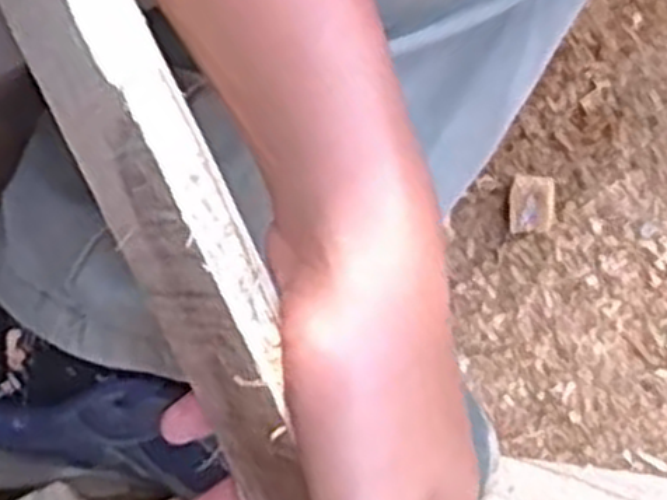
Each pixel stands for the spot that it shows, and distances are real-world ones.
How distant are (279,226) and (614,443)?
274mm

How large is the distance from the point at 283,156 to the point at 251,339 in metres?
0.05

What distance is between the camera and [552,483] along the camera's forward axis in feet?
1.69

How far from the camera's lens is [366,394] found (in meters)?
0.28

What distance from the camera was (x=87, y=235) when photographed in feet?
1.41

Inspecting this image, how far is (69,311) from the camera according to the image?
438 mm

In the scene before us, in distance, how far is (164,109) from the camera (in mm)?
285

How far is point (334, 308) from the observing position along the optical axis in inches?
11.03

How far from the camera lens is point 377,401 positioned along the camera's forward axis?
0.28 m

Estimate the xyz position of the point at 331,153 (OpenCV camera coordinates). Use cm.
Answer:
(0.0, -2.5, 27.6)

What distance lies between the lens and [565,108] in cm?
59.2

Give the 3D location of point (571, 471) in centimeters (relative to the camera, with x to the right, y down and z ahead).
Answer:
(11.4, 10.4, 51.4)

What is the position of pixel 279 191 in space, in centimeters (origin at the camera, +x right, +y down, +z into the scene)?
(-1.4, -1.7, 29.8)

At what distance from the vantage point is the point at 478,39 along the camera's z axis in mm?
399
